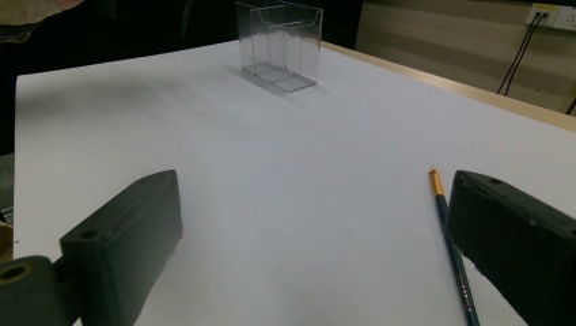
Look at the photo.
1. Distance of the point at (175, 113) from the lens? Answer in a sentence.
The distance between the camera and the point at (175, 113) comes out to 360 mm.
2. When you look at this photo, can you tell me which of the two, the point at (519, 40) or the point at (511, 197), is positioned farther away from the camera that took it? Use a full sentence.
Of the point at (519, 40) and the point at (511, 197), the one farther from the camera is the point at (519, 40).
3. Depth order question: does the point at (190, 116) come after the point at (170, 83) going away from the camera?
No
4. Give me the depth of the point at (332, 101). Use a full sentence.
From where the picture was taken, the point at (332, 101) is about 390 mm away.
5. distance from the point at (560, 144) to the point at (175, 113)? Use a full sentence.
The segment joining the point at (560, 144) and the point at (175, 113) has a length of 426 mm.
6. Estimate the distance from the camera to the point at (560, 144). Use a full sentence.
The point at (560, 144) appears at a camera distance of 306 mm.
